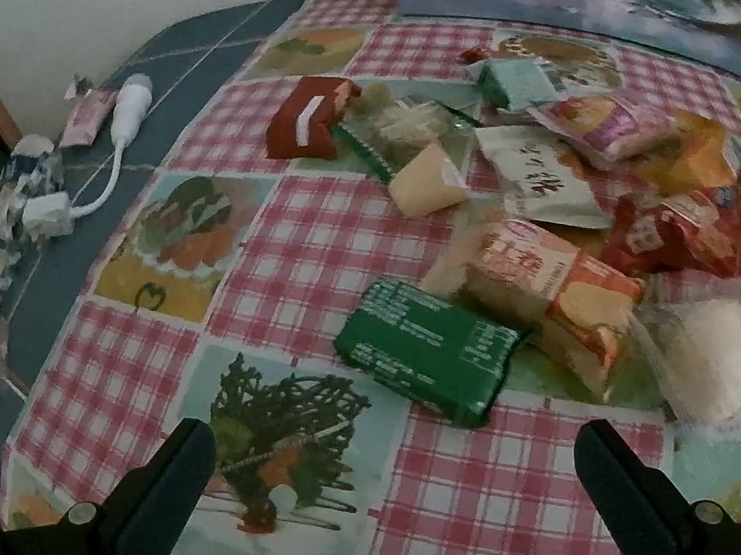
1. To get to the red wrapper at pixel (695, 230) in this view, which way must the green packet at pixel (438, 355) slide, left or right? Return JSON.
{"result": "right"}
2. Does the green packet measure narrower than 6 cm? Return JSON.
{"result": true}
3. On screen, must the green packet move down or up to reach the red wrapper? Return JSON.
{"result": "up"}
